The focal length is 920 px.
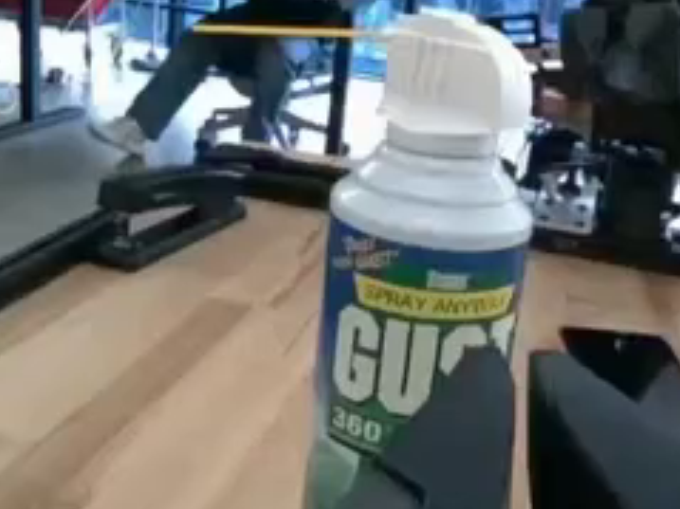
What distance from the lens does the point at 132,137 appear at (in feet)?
12.150

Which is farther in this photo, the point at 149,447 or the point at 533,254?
the point at 533,254

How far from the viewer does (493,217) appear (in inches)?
10.61

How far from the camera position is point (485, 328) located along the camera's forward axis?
27.7 centimetres

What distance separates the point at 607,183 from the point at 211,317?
345 millimetres

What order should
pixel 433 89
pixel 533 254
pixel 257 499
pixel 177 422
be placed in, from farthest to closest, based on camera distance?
pixel 533 254 → pixel 177 422 → pixel 257 499 → pixel 433 89

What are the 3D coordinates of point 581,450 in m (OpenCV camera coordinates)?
(0.021, 0.017, 0.077)

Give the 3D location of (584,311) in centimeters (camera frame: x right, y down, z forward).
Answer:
(16.6, 3.9, 61.2)

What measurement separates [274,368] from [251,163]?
0.354m

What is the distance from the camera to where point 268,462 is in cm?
42.6

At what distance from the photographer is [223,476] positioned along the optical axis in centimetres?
41.5

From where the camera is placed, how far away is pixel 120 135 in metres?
3.697

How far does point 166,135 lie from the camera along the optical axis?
3759mm

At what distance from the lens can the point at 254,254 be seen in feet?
2.191

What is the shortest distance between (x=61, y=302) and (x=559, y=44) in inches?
13.49

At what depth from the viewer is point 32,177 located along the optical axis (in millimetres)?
3414

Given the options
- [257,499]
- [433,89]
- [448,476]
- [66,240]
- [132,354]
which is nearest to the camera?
[448,476]

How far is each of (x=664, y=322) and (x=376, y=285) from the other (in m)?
0.386

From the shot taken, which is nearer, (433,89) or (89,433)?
(433,89)

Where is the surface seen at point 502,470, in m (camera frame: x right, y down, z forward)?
(0.013, 0.017, 0.073)

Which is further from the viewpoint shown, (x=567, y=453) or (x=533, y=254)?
(x=533, y=254)

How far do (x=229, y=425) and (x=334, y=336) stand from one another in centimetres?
17.9

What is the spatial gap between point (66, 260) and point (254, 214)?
0.176 m
